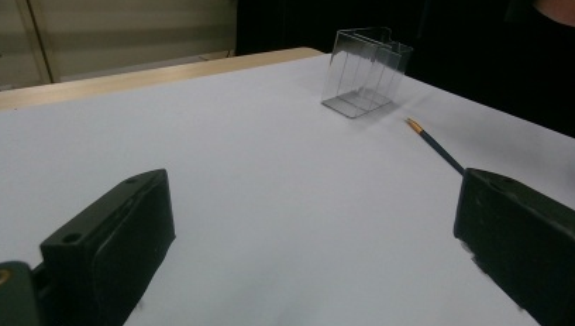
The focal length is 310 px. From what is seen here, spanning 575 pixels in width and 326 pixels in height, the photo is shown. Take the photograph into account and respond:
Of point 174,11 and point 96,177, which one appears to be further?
point 174,11

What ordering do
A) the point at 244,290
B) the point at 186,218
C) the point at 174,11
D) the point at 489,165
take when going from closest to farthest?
the point at 244,290 < the point at 186,218 < the point at 489,165 < the point at 174,11

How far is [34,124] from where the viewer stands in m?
0.293

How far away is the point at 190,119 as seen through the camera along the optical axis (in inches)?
13.83

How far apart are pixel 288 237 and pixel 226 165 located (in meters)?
0.099

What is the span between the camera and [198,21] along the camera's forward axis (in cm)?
164.2

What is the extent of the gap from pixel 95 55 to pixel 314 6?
98.5cm

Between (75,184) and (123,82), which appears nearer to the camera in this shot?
(75,184)

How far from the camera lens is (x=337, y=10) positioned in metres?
1.137

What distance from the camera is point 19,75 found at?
45.90 inches

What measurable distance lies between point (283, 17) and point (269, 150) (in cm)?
120.7

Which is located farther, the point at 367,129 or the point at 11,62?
the point at 11,62

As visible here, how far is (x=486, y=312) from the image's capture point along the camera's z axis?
0.688 ft

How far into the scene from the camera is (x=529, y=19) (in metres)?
0.370

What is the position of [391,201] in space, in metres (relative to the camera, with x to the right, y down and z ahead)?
(0.098, 0.036, 0.290)

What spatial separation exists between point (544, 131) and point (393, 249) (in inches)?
17.10

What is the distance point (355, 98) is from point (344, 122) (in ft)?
0.118

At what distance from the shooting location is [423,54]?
0.908m

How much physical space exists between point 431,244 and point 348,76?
9.35 inches

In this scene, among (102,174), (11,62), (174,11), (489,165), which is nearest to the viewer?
(102,174)

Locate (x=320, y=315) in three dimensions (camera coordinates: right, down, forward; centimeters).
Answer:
(2.0, 9.4, 18.8)

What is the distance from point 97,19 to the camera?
1276 millimetres

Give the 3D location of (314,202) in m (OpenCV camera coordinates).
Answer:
(0.024, 0.035, 0.271)
